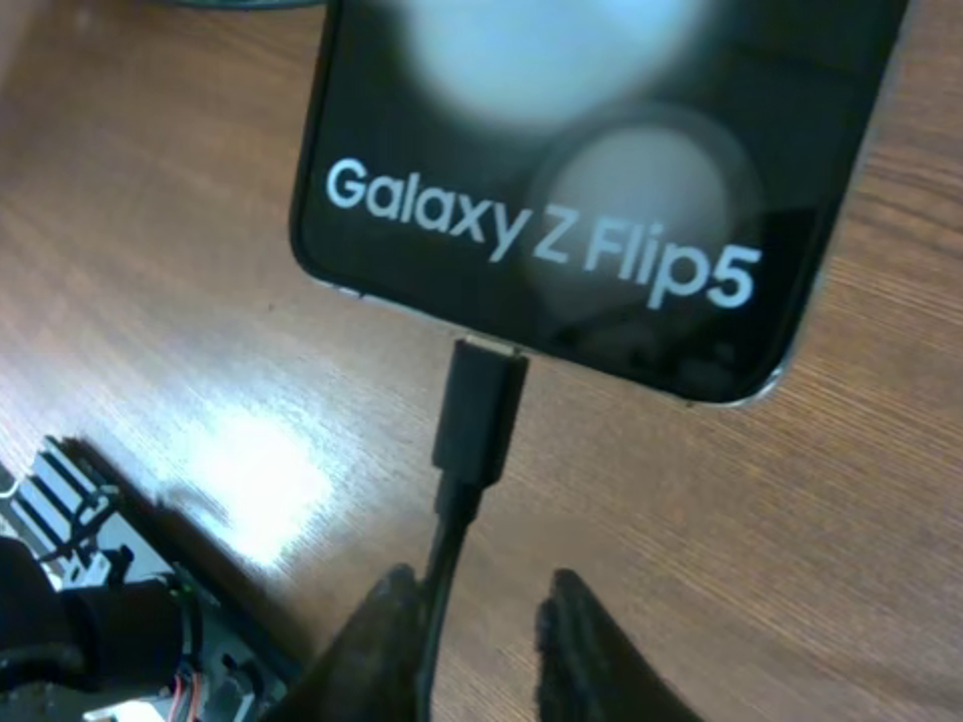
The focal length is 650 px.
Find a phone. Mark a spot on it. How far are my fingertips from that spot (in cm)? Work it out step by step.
Where the fingertips would meet: pixel (486, 598), depth ≈ 9.5 cm
Phone: pixel (580, 157), depth ≈ 8.0 cm
Ahead = object depth - fingertip depth = 8.0 - 9.5 = -1.5 cm
Right of the fingertips ≈ 1.2 cm
Down from the fingertips ≈ -6.0 cm
Straight-line distance = √(ahead² + right² + down²) = √((-1.5)² + 1.2² + (-6.0)²) = 6.3 cm
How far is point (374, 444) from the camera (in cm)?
37.3
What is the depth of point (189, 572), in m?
0.393
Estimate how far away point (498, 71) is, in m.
0.083
